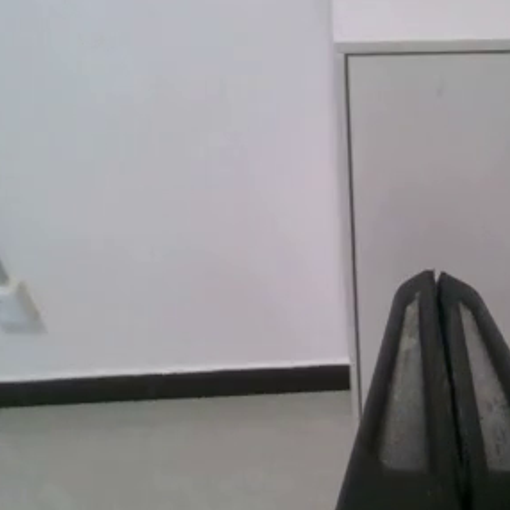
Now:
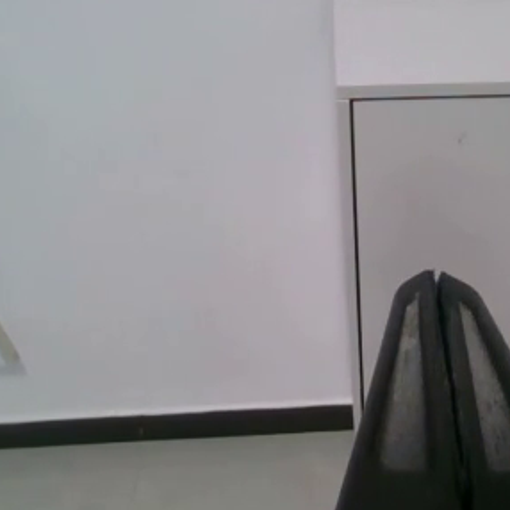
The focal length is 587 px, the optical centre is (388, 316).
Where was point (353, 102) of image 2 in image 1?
[348, 57]
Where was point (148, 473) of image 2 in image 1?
[159, 428]
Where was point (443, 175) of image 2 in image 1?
[425, 123]
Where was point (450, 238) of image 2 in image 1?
[433, 181]
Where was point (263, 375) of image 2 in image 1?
[266, 335]
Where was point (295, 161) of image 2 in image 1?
[297, 128]
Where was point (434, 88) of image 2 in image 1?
[416, 45]
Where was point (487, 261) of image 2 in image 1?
[466, 203]
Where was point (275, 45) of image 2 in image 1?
[279, 20]
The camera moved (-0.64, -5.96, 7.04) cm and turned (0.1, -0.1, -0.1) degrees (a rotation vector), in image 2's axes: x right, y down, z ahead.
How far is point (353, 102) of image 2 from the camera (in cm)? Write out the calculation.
Match in image 1: (348, 57)
Lens distortion: small
With the camera's turn undone = (348, 57) rotated by (-0.1, 0.1, 0.1) degrees = (350, 58)
Disparity in y = 58 − 102 = -44 px
Pixels from centre = 58 − 316 = -258 px
Depth = (focal length × move down − pixels from centre × move ahead) ÷ disparity = (587 × (-5.96) − (-258) × 7.04) ÷ (-44) = (-3498.52 − (-1816.32)) ÷ (-44) = -1682.2 ÷ (-44) = 38.2 cm
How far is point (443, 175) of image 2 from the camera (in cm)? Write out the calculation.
Match in image 1: (425, 123)
Lens distortion: small
With the camera's turn undone = (425, 123) rotated by (-0.1, 0.1, 0.1) degrees = (426, 124)
Disparity in y = 124 − 175 = -51 px
Pixels from centre = 124 − 316 = -192 px
Depth = (focal length × move down − pixels from centre × move ahead) ÷ disparity = (587 × (-5.96) − (-192) × 7.04) ÷ (-51) = (-3498.52 − (-1351.68)) ÷ (-51) = -2146.84 ÷ (-51) = 42.1 cm
